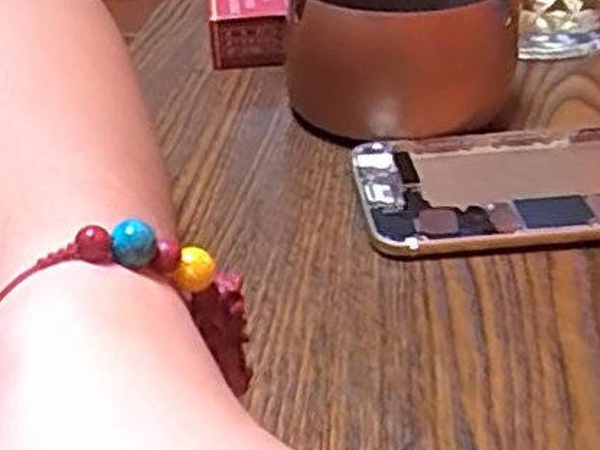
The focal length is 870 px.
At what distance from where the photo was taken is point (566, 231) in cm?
26.3

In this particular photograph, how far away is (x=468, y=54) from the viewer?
33.0cm

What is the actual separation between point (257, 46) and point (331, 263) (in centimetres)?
15.6

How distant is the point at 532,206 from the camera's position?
0.900ft

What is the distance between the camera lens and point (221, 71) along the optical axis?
389mm

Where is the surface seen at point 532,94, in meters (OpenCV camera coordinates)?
(0.094, -0.052, 0.359)

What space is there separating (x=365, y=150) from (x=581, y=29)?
5.56 inches

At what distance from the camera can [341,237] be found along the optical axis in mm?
272

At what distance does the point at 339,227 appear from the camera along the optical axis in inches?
10.95

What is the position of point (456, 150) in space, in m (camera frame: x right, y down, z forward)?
(0.056, -0.026, 0.314)

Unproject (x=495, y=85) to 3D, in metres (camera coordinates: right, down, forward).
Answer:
(0.078, -0.056, 0.356)

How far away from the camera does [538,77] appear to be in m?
0.369

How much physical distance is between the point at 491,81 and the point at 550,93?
0.025 meters

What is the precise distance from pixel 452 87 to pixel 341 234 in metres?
0.111

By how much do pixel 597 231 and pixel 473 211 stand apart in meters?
0.037

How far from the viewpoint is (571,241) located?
263mm

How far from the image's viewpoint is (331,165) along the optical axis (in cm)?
31.1
